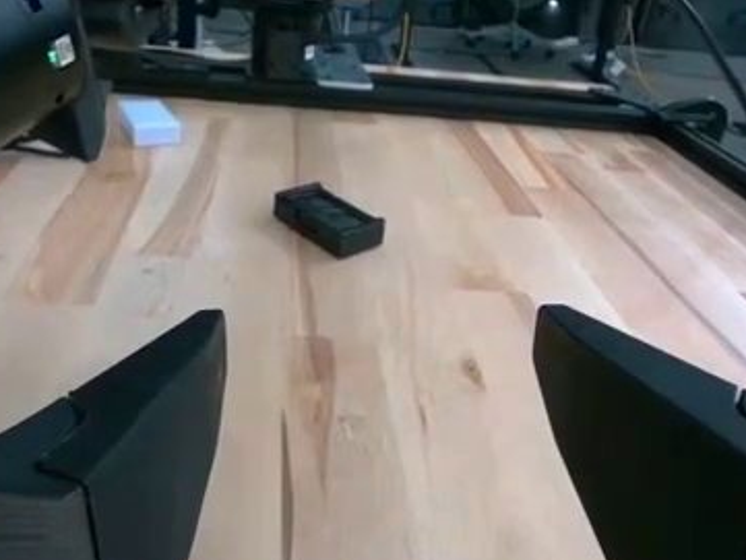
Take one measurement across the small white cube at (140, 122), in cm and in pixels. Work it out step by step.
Physical span ≈ 4.2 cm
Edge pixels: (120, 122), (178, 122)
Span in pixels = 178 - 120 = 58 px
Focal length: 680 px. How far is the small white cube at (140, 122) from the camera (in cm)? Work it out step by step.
Depth = focal length · physical span / span in pixels = 680 · 4.2 / 58 = 49.2 cm
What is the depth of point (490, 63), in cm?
359.0
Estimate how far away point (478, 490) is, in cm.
23.9
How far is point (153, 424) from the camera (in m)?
0.074
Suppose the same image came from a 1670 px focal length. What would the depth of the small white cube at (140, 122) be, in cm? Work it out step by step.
Depth = focal length · physical span / span in pixels = 1670 · 4.2 / 58 = 120.9 cm
